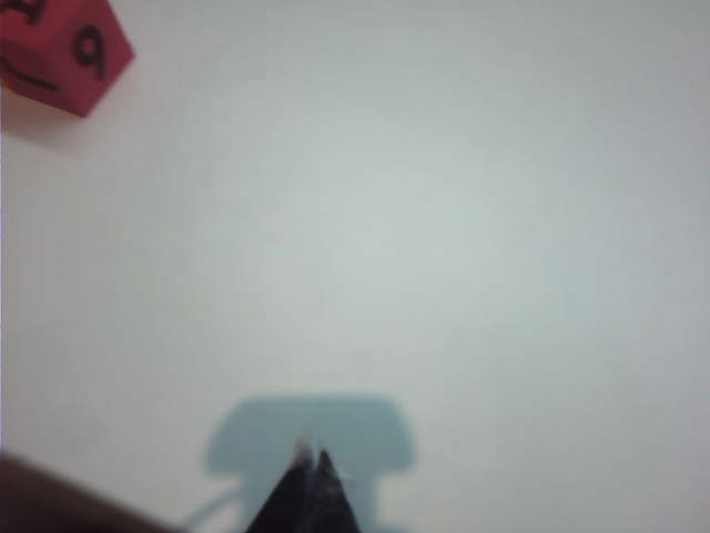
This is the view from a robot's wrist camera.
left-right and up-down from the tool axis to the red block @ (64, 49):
Left: 14.4 cm, up: 4.1 cm
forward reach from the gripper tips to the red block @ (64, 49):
20.8 cm
